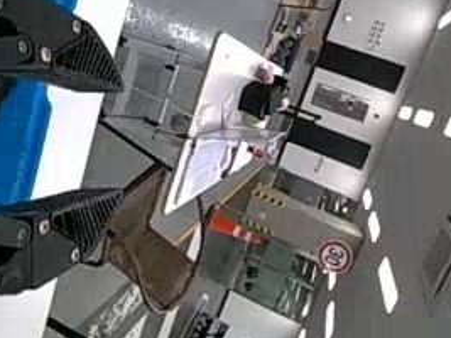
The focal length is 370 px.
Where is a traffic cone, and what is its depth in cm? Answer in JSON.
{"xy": [223, 223], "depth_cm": 492.4}
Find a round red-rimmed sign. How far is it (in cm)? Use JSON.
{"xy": [335, 256], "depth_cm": 498.0}
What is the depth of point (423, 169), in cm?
551.2
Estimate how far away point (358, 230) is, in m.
7.884
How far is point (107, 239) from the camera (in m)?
1.484
